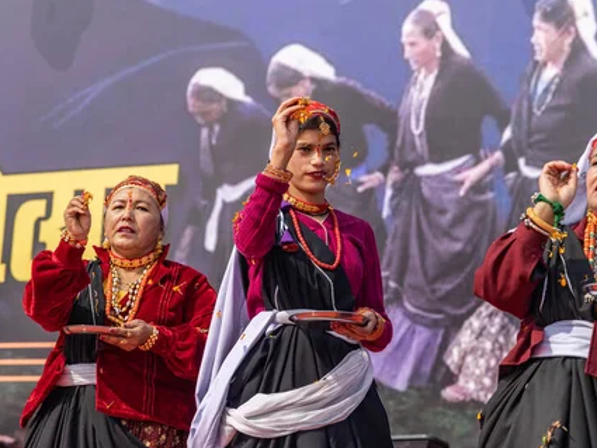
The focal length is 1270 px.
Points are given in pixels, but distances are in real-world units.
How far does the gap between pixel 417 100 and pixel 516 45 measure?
472 millimetres

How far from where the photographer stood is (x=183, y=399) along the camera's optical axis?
451cm

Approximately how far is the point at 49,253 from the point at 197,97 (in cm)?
163

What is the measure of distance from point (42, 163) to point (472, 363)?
2.33 meters

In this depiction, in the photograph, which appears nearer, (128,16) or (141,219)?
(141,219)

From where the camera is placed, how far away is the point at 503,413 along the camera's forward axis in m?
3.58

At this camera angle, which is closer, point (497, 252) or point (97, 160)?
point (497, 252)

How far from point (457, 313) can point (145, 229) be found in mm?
1355

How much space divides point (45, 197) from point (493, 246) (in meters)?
3.02

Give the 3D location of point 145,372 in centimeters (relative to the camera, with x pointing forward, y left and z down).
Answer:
(445, 53, 52)

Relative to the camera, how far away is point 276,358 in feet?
12.6

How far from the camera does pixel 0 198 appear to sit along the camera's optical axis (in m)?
6.16

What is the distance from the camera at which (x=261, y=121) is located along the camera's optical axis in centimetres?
571

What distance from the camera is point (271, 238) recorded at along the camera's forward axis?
151 inches

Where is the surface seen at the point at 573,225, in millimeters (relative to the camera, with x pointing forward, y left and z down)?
(3837, -836, 4)

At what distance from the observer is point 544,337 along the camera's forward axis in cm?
359

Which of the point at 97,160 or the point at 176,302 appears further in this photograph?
the point at 97,160

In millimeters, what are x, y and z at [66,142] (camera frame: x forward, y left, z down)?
(6068, 1099, -386)

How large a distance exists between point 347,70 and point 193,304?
4.80ft

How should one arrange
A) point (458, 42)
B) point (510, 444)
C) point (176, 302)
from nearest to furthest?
point (510, 444)
point (176, 302)
point (458, 42)

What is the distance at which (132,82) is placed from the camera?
602 cm

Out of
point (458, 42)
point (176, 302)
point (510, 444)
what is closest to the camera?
point (510, 444)

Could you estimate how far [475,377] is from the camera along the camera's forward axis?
5.05 metres
